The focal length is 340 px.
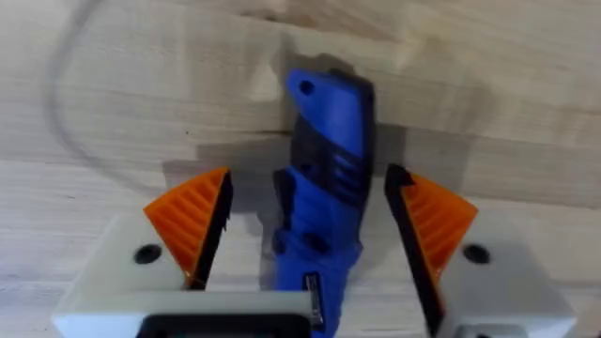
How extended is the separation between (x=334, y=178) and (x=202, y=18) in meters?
0.101

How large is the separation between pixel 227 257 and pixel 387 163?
0.406ft

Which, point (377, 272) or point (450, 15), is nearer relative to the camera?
point (450, 15)

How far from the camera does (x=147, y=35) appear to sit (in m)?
0.165

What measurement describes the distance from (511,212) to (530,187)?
0.074 ft

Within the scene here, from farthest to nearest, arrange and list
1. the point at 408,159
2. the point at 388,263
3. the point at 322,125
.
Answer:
the point at 388,263 > the point at 408,159 > the point at 322,125

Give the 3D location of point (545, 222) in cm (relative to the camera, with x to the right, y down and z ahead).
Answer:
(18.4, 4.5, 26.3)

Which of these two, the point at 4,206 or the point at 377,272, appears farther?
the point at 377,272

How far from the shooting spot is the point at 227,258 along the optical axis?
234 mm

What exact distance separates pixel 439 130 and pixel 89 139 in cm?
20.0

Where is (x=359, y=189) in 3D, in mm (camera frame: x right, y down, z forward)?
(28, 13, 179)

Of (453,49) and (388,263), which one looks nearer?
(453,49)

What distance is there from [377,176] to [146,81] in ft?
0.474

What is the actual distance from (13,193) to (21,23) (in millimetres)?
94

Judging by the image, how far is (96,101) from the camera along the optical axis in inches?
6.89

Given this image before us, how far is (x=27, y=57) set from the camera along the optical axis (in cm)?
16.2

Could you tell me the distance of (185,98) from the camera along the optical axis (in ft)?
0.593

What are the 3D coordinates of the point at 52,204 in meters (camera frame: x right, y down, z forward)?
(-0.145, 0.023, 0.197)

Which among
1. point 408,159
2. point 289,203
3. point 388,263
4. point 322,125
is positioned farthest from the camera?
point 388,263

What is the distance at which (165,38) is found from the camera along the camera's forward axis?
16.7cm

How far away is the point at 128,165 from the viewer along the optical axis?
19.3 cm

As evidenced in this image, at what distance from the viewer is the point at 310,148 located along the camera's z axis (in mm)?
169

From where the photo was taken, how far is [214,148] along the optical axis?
0.643ft
